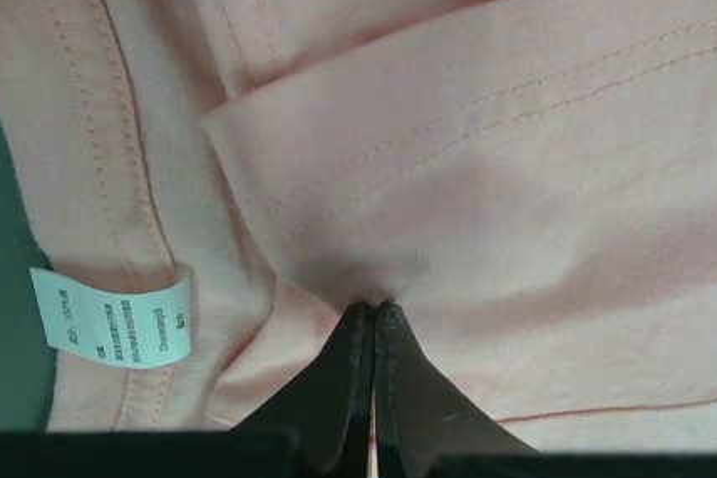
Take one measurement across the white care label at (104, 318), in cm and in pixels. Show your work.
Actual size: about 3.4 cm
Edges: (43, 317), (189, 321)
Apparent size = sqrt((189 - 43)^2 + (321 - 317)^2) = 146 px
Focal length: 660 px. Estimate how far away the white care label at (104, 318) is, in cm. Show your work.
Distance = focal length * actual size / apparent size = 660 * 3.4 / 146 = 15.4 cm
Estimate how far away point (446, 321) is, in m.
0.155
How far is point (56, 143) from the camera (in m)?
0.129
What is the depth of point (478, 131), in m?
0.132
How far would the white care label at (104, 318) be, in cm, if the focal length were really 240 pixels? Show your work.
Distance = focal length * actual size / apparent size = 240 * 3.4 / 146 = 5.6 cm
